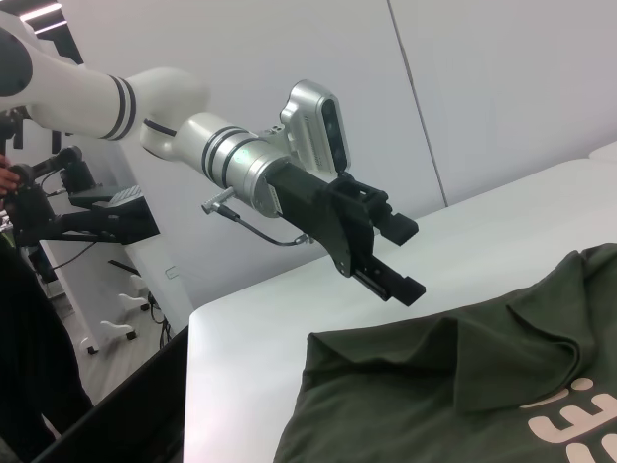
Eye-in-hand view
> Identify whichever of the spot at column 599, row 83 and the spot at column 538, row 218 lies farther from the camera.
Looks like the spot at column 599, row 83.
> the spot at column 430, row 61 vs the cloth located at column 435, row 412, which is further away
The spot at column 430, row 61, I'd say.
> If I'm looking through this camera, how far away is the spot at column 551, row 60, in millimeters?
About 859 millimetres.
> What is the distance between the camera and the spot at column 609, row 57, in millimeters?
About 866 millimetres from the camera.
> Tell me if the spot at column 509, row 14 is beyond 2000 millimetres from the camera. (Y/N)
N.
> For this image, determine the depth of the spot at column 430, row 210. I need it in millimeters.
Its depth is about 890 millimetres.
